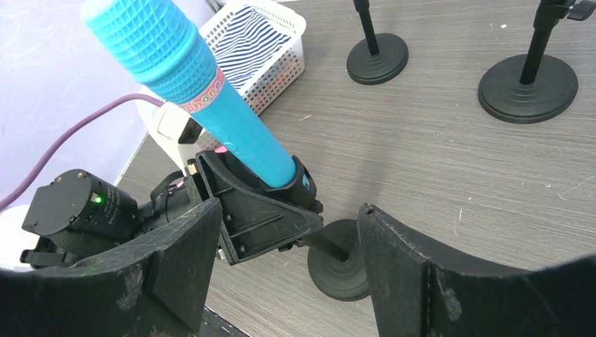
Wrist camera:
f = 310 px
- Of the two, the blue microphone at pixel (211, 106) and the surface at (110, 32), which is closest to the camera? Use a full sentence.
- Comparing the blue microphone at pixel (211, 106) with the surface at (110, 32), the nearer to the camera is the surface at (110, 32).
